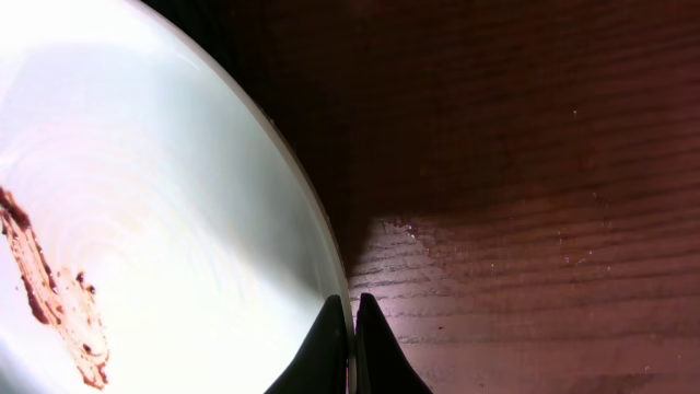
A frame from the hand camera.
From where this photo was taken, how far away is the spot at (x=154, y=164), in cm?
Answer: ~11.1 cm
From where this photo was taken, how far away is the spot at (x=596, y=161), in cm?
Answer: ~10.3 cm
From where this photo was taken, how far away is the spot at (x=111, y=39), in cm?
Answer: ~10.0 cm
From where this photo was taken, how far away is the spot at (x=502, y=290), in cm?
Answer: ~11.8 cm
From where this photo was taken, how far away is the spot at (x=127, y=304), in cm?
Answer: ~12.9 cm
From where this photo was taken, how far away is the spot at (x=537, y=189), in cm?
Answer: ~10.8 cm
